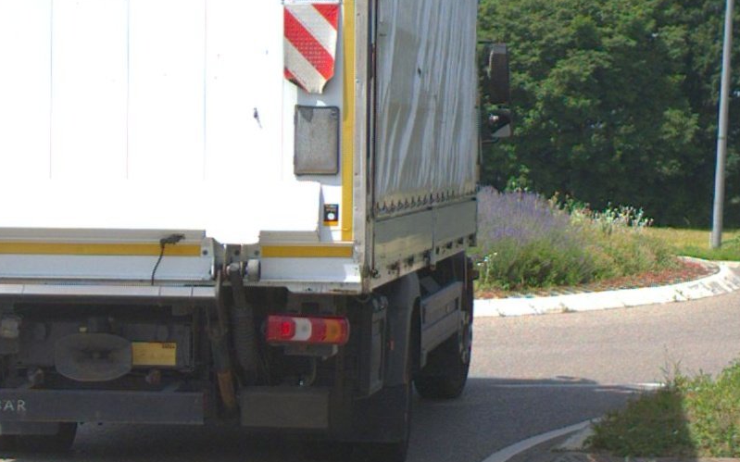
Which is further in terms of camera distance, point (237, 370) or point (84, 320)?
point (84, 320)

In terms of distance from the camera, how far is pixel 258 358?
14165 millimetres

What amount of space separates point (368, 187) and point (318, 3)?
88 cm

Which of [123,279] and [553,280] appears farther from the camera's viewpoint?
[553,280]

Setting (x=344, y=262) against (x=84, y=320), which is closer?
(x=344, y=262)

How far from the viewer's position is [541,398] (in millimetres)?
21883

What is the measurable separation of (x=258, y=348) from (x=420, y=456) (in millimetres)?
2561

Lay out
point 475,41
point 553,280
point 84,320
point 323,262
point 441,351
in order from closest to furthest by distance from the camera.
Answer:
point 323,262 < point 84,320 < point 441,351 < point 475,41 < point 553,280

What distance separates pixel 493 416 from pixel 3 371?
6.53 m

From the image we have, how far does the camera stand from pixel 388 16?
13.7 m

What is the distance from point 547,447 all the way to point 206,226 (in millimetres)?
4895

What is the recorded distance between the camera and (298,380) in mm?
14433

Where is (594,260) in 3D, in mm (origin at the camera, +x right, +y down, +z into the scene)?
(2350, 308, 33463)

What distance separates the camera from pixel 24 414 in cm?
1425

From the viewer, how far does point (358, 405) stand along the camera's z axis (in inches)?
637

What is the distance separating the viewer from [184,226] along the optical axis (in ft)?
45.6

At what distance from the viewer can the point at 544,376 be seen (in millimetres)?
23749

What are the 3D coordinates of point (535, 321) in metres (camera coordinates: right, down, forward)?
(1.57, 0.86, 30.14)

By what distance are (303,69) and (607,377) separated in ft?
33.3

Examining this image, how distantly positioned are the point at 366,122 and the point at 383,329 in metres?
1.80

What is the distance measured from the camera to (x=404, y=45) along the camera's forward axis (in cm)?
1390

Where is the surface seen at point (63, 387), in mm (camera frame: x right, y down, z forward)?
(-1392, 704, 14364)

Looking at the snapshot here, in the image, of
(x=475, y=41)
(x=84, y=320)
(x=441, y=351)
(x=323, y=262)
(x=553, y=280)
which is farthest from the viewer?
(x=553, y=280)
